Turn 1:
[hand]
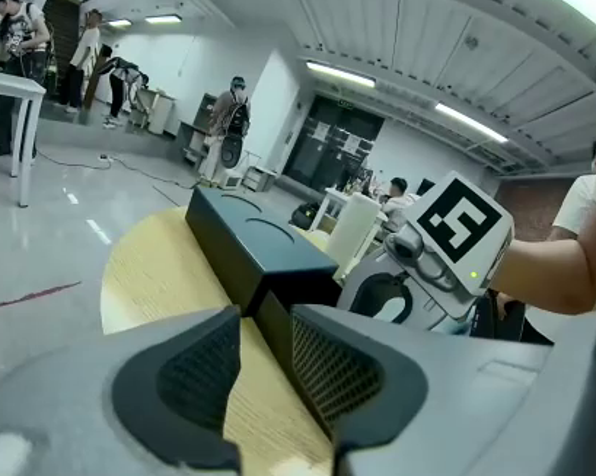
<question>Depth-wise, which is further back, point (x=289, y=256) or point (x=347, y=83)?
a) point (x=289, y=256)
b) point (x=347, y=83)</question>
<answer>b</answer>
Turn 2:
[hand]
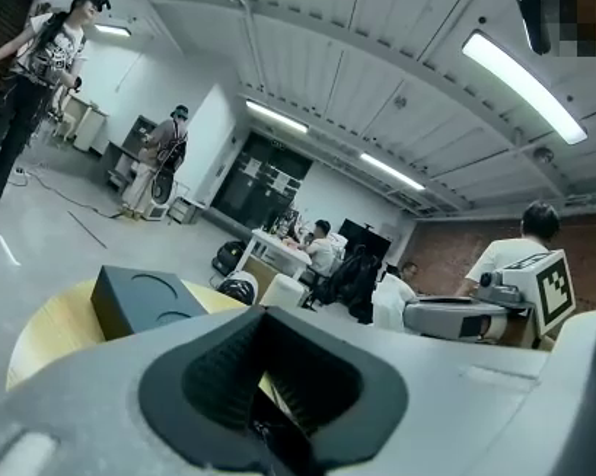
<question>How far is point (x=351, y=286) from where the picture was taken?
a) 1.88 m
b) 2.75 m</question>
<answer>b</answer>
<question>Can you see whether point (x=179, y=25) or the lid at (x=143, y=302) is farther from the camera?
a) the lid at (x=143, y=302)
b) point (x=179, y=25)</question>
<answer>b</answer>
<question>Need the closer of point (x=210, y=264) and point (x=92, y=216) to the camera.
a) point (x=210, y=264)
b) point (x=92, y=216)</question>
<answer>b</answer>
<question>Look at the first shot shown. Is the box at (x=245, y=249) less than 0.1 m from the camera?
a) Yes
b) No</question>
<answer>b</answer>
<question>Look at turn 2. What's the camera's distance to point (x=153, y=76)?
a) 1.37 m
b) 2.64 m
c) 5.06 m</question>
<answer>b</answer>
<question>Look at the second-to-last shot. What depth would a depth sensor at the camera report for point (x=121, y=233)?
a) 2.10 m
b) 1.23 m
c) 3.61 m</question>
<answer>b</answer>
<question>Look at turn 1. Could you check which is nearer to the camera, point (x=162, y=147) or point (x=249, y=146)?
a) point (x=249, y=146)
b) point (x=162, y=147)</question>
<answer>b</answer>
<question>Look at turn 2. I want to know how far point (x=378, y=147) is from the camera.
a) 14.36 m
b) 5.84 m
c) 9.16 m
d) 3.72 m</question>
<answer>d</answer>
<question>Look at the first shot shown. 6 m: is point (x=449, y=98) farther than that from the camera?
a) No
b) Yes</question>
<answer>a</answer>
